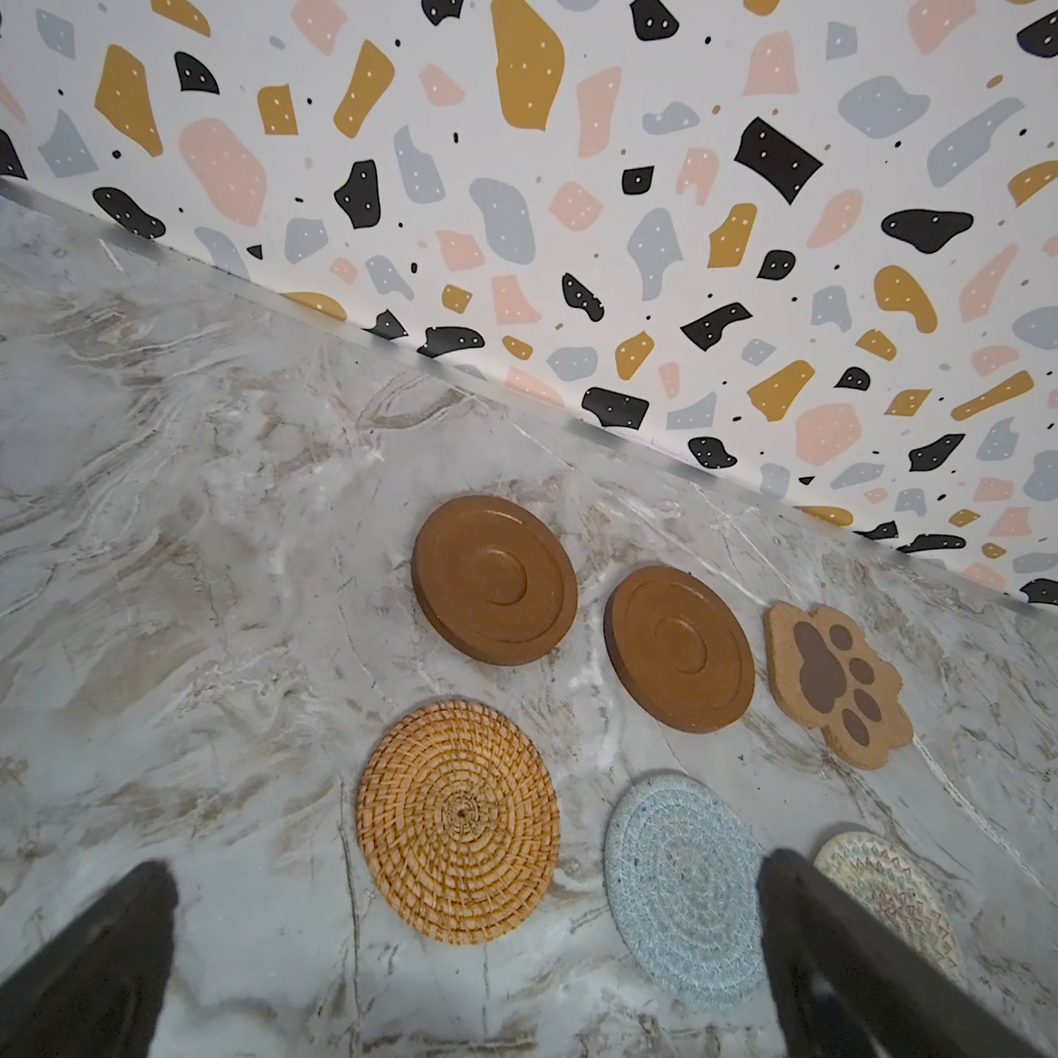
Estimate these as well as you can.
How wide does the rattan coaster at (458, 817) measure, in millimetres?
Just about 104 mm.
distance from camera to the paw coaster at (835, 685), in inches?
Depth: 17.0 in.
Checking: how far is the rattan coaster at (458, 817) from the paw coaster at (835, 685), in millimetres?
About 305 mm.
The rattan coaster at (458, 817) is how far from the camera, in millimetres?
The camera is 299 mm from the rattan coaster at (458, 817).
